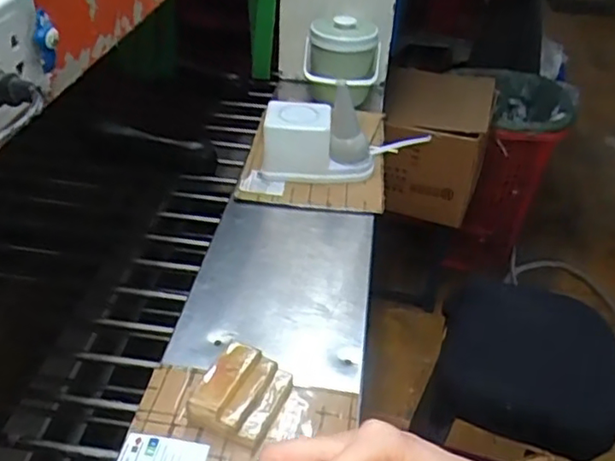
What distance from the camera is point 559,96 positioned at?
8.587ft

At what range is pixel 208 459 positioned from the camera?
0.625 meters

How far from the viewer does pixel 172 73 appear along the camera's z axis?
55.53 inches

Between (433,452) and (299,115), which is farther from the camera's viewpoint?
(299,115)

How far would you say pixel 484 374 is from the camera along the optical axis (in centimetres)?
105.2

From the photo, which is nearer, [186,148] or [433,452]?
[433,452]

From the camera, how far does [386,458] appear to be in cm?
24.8

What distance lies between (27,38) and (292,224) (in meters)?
0.633

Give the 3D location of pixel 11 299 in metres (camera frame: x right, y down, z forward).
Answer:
(-0.526, 0.122, 1.105)

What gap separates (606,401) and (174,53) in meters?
1.110

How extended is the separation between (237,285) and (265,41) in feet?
2.430

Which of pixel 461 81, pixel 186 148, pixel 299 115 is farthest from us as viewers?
pixel 461 81

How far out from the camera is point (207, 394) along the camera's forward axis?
2.115 ft

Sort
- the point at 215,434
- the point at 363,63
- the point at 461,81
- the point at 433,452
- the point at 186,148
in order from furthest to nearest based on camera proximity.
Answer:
the point at 461,81 → the point at 363,63 → the point at 186,148 → the point at 215,434 → the point at 433,452

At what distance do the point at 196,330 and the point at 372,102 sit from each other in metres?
0.873

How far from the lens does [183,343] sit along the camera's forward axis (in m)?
0.767

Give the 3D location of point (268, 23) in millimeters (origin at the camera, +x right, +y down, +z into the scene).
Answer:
(-85, -451, 1354)

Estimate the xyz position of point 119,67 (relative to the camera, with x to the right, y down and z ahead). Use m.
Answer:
(-0.414, -0.360, 1.367)

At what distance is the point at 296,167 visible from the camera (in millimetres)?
1088

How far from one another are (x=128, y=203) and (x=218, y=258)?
343 mm

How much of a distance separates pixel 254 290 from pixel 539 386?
520 millimetres

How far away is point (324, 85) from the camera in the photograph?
4.197 ft
